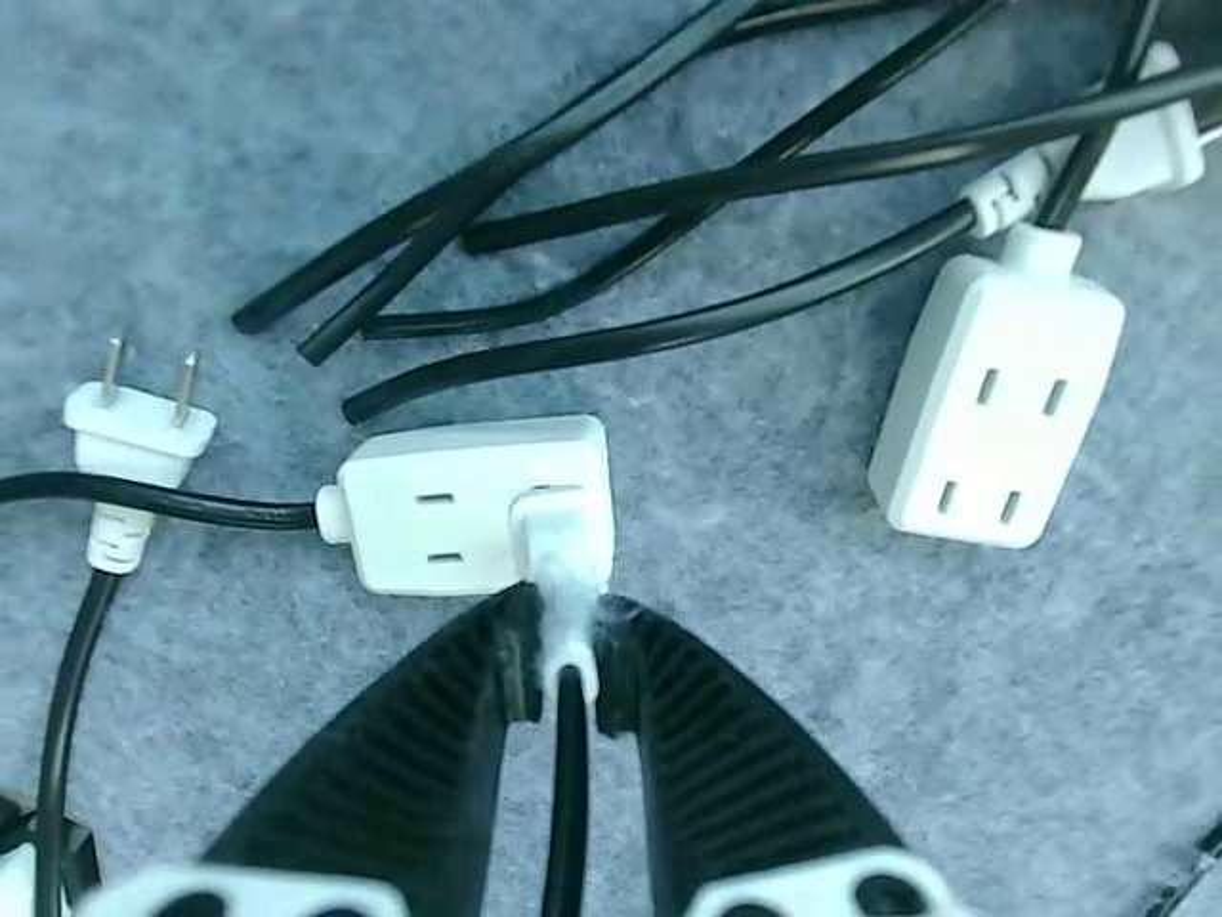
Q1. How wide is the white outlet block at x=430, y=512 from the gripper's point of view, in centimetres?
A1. 3.3 centimetres wide.

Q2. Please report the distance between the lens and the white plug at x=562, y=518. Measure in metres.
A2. About 0.151 metres from the camera.

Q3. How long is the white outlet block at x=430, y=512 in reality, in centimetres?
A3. 5.8 centimetres, roughly.

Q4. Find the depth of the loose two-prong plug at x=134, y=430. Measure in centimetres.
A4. The camera is 16.6 centimetres from the loose two-prong plug at x=134, y=430.

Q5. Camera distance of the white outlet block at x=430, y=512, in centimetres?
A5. About 16.0 centimetres.

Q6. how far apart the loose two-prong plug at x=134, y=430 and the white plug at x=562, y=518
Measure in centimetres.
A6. Estimated: 8.6 centimetres.

